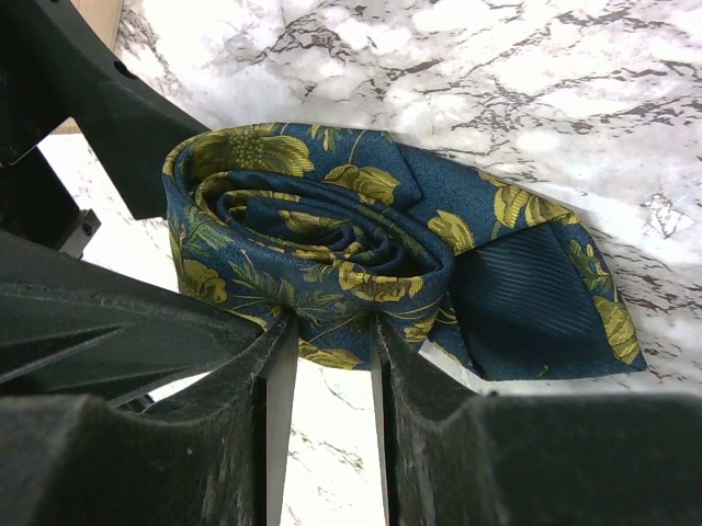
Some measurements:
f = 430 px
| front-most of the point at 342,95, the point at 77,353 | The point at 77,353 |
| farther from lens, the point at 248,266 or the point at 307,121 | The point at 307,121 |
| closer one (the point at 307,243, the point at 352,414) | The point at 307,243 |
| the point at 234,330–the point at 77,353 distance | 4.3 centimeters |
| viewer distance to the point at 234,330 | 12.2 centimeters |
